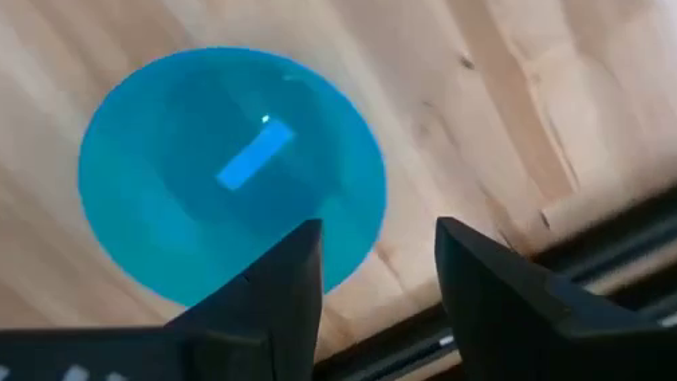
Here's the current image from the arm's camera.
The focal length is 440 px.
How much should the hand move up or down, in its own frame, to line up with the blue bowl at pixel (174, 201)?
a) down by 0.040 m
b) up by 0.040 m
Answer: a
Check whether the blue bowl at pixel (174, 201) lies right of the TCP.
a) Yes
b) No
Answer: b
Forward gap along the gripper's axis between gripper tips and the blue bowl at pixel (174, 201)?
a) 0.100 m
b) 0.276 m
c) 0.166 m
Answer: a
